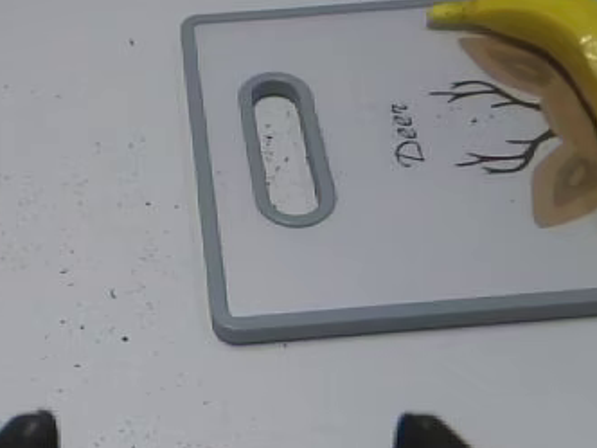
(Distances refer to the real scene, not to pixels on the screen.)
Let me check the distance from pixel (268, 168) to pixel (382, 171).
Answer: I'd say 57 mm.
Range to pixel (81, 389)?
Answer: About 373 mm from the camera.
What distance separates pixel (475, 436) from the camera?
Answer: That's 371 mm.
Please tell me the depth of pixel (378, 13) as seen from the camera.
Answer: That's 535 mm.
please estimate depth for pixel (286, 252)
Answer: That's 420 mm.
